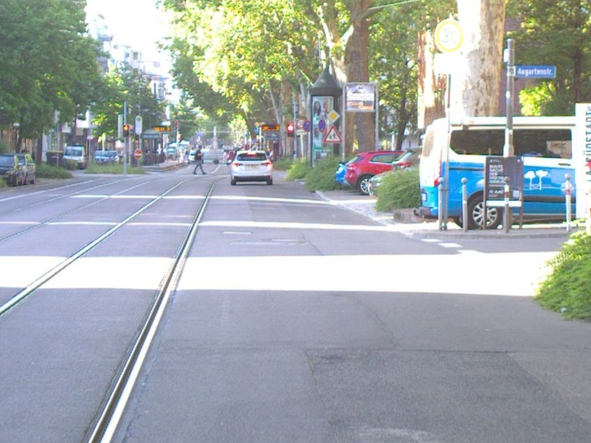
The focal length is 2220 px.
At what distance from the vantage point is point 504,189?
1527 inches

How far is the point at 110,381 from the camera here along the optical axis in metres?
14.4

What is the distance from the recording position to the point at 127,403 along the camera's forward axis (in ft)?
43.4

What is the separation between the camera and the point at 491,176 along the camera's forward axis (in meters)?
40.1

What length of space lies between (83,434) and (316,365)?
394 cm

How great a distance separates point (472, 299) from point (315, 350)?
551 centimetres

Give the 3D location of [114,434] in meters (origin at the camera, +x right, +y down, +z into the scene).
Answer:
(-0.96, 1.13, 11.82)

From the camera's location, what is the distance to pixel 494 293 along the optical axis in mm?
22462

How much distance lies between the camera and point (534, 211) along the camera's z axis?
132ft

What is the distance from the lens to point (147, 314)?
65.0ft

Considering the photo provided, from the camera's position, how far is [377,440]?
11.6m

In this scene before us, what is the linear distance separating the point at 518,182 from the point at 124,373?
24.6 metres

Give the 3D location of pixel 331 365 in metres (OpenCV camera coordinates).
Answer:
(0.25, 1.00, 15.57)

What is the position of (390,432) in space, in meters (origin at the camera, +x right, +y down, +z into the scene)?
(0.50, 1.12, 11.83)

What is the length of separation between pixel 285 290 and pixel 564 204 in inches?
708

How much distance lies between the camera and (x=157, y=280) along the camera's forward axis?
24727 mm
